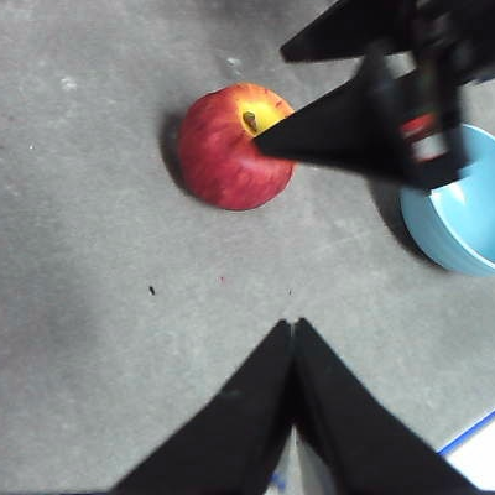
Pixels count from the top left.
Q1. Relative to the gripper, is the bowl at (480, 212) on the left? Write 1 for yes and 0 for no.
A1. 0

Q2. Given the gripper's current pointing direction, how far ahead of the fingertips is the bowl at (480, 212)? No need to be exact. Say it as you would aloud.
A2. Thirty-three centimetres.

